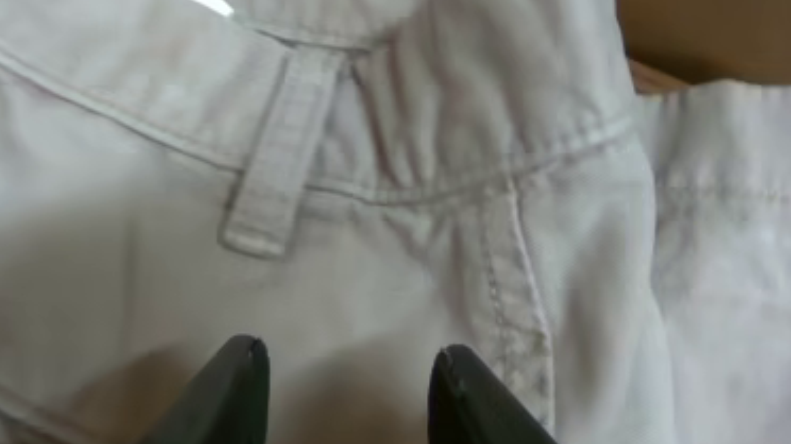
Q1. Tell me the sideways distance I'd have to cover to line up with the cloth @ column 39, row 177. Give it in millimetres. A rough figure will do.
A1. left by 62

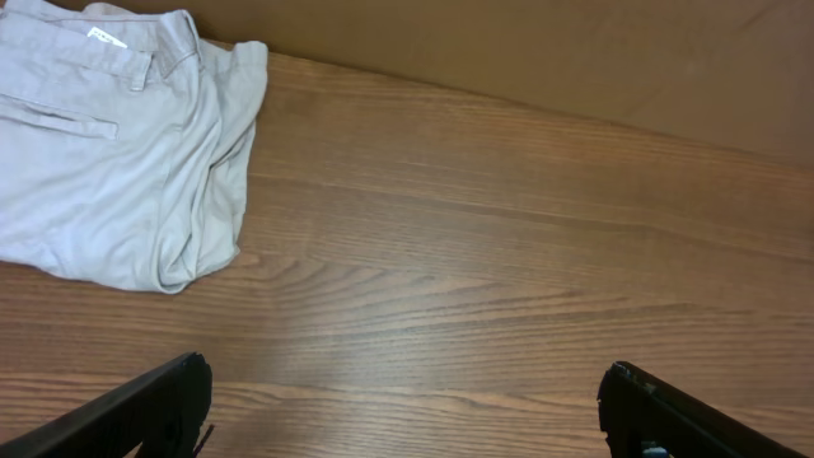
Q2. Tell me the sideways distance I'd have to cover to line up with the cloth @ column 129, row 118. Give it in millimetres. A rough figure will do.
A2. left by 274

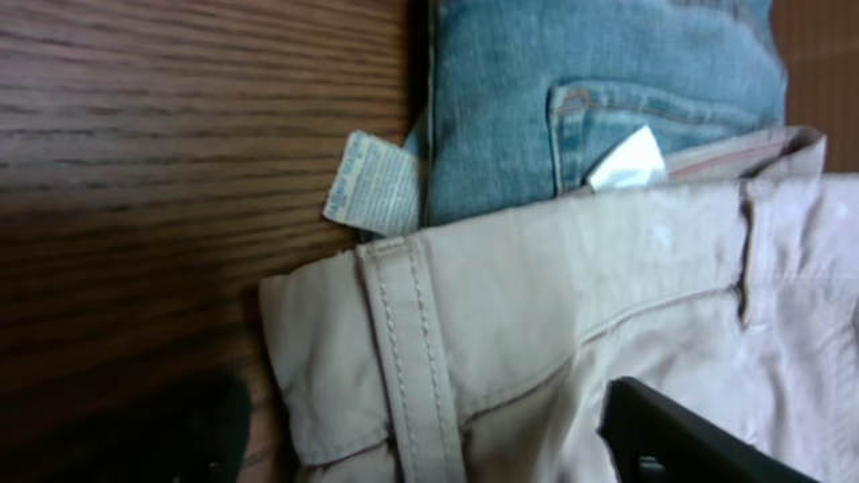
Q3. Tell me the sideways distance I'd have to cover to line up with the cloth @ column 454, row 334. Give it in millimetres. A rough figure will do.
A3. right by 6

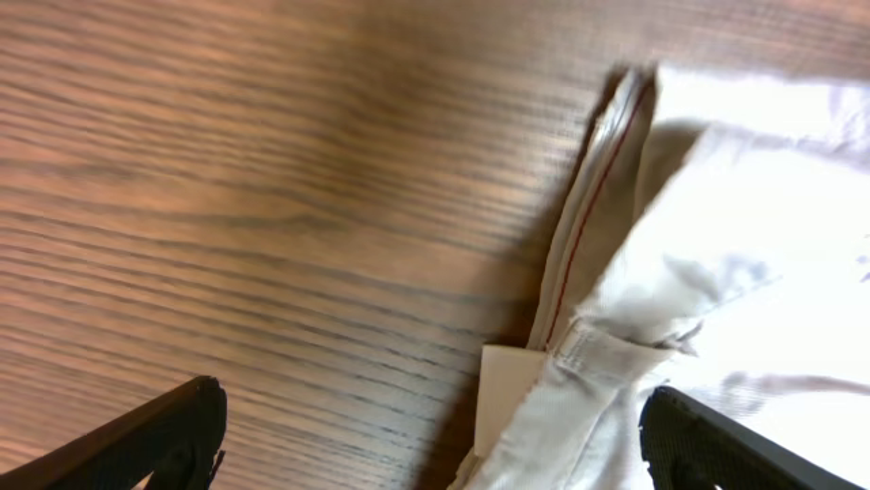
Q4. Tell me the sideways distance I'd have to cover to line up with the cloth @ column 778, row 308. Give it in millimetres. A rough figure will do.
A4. right by 108

